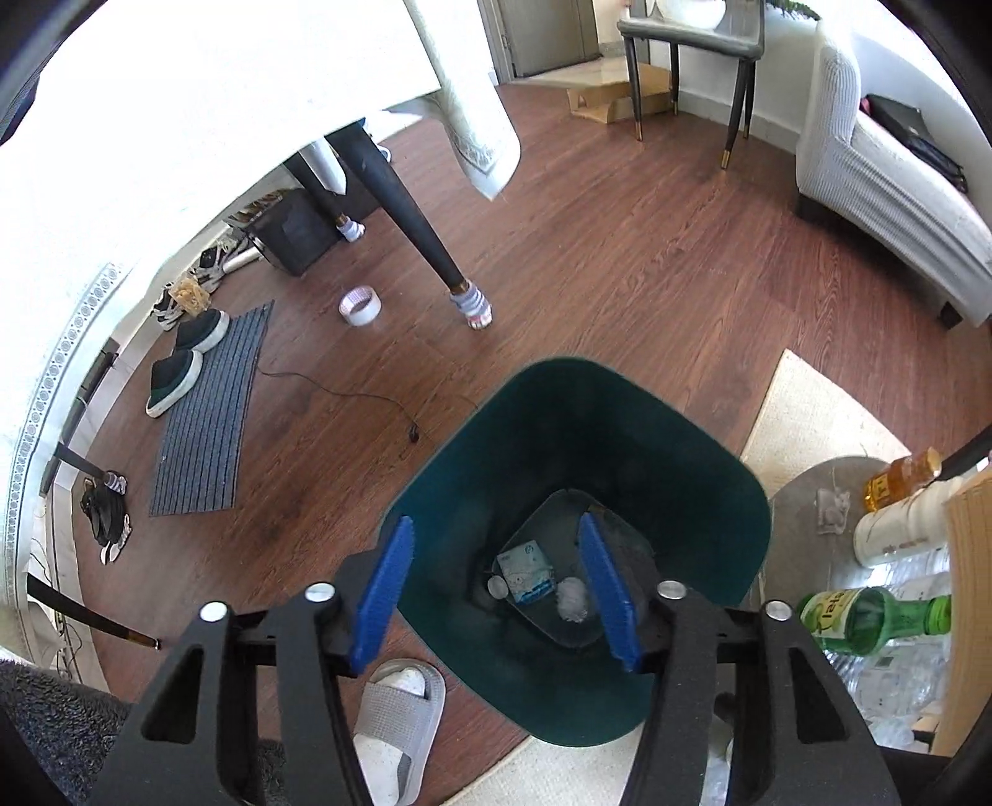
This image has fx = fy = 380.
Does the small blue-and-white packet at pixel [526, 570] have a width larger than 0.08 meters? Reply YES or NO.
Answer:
NO
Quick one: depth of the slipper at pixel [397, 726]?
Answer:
~34.7 centimeters
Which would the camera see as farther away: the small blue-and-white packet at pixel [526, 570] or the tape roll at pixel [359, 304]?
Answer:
the tape roll
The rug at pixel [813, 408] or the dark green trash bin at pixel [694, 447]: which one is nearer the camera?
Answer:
the dark green trash bin
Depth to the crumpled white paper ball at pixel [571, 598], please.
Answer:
~44.0 centimeters
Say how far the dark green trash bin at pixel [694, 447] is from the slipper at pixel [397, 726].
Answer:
~46.0 centimeters
